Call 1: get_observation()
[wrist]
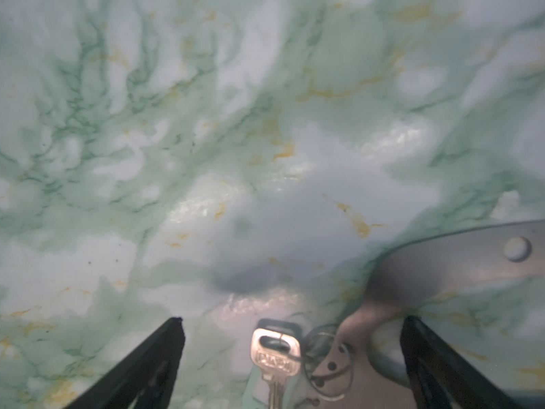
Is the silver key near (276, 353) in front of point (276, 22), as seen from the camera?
Nope.
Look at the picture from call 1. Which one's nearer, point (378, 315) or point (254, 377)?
point (378, 315)
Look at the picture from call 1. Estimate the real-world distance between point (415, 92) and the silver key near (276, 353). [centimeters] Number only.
12.1
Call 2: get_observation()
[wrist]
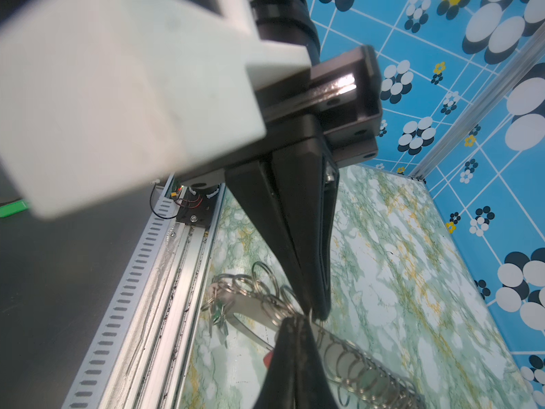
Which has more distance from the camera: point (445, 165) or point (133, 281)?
point (445, 165)
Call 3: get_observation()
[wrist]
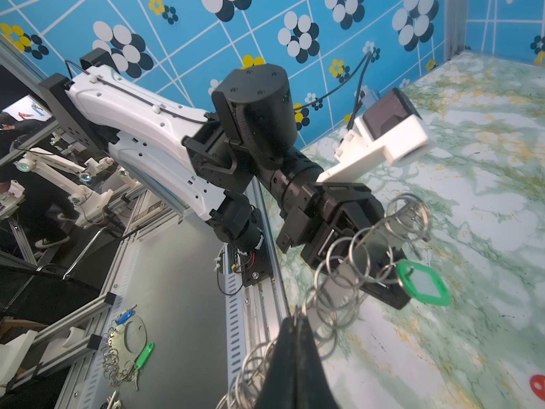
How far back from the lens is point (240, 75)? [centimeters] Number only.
20.8
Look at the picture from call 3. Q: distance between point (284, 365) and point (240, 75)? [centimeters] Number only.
21.0
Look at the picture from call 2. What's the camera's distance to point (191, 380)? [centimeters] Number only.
35.8
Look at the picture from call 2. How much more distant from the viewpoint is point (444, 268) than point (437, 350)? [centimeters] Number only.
13.8
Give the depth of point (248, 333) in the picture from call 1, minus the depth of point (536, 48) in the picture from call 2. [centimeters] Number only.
-42.6
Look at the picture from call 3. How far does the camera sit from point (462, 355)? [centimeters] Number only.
27.1
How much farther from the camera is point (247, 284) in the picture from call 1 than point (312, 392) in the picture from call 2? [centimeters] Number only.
5.0
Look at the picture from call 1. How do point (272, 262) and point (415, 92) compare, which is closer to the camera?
point (415, 92)
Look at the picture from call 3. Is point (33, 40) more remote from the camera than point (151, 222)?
Nope.
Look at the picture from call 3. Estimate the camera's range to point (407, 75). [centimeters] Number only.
70.1
